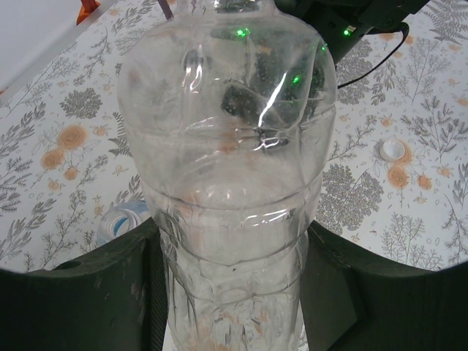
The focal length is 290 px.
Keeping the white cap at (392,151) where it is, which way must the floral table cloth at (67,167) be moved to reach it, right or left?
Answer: right
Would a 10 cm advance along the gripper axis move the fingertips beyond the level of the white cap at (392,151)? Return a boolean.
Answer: false
